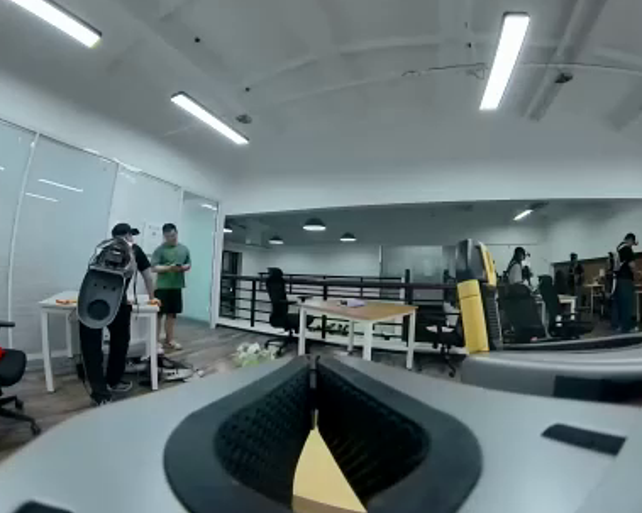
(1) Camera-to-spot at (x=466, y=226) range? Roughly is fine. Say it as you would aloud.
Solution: five hundred seventy-six centimetres
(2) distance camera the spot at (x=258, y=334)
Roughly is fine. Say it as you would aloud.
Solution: four hundred thirty-three centimetres
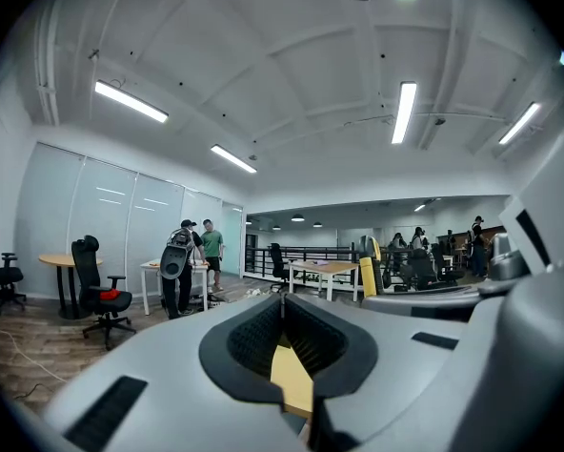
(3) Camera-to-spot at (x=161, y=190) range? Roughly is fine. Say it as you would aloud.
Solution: two hundred fifty-five centimetres
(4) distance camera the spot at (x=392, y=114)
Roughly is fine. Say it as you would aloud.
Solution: one hundred fifty-four centimetres
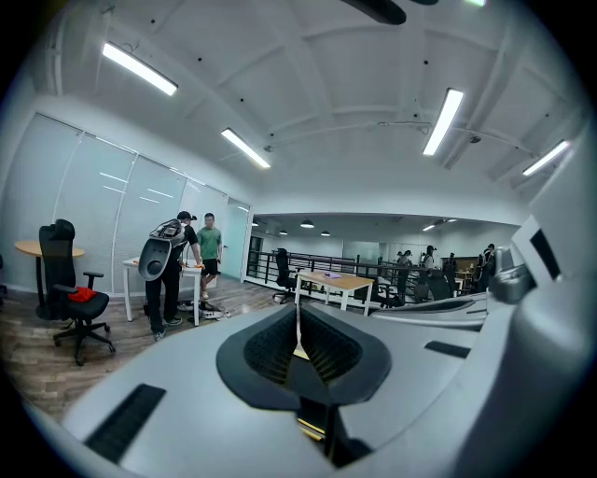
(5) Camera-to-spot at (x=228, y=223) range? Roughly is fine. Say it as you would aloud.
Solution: four hundred sixteen centimetres
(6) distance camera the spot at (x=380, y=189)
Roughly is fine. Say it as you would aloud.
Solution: three hundred two centimetres
